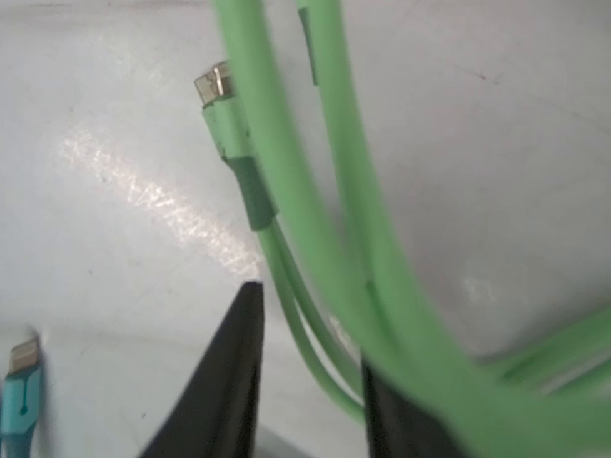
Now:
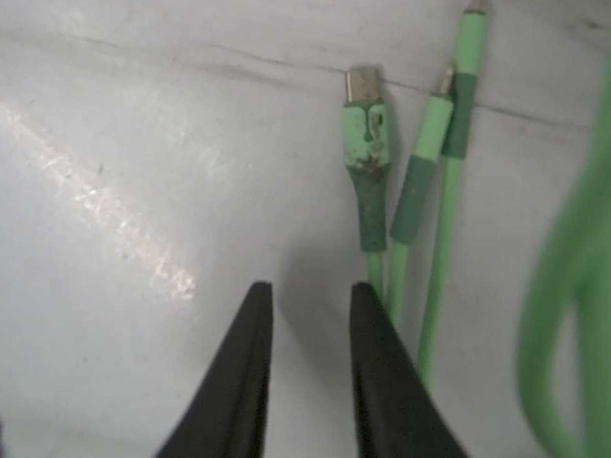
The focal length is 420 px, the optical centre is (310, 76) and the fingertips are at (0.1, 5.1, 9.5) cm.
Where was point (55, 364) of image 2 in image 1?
[69, 279]
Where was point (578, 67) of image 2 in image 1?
out of view
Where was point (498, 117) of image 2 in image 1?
out of view
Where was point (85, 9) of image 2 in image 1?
out of view
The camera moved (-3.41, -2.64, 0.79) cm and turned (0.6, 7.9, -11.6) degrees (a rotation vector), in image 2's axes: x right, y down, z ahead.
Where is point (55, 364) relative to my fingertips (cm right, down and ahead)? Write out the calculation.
In image 1: (69, 279)
Lens distortion: small
With the camera's turn undone = (69, 279) rotated by (-0.6, -7.9, 11.6) degrees = (-59, 241)
Disparity in y = 241 - 364 = -123 px
Pixels from centre = 241 - 76 = 165 px
Depth = (focal length · move down - pixels from centre · move ahead) / disparity = (420 · (-2.64) - 165 · 0.79) / (-123) = (-1108.8 - 130.35) / (-123) = -1239.15 / (-123) = 10.1 cm
Right of the camera ≈ -6.1 cm
Down from the camera ≈ 6.5 cm
Offset = (right, down, depth) - fingertips = (-6.1, 6.5, 10.1) - (0.1, 5.1, 9.5) = (-6.2, 1.4, 0.6) cm
If I closed now, would that point be between the fingertips? no
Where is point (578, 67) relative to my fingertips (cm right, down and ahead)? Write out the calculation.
In image 1: out of view, so can't triangulate
Depth by eye ≈ 10.1 cm
Right of the camera = (x - centre x) · depth / focal length = (578 - 310) · 10.1 / 420 = 6.4 cm
Down from the camera = (y - centre y) · depth / focal length = (67 - 76) · 10.1 / 420 = -0.2 cm
Offset = (right, down, depth) - fingertips = (6.4, -0.2, 10.1) - (0.1, 5.1, 9.5) = (6.3, -5.3, 0.6) cm
If I closed now, would that point be between the fingertips? no
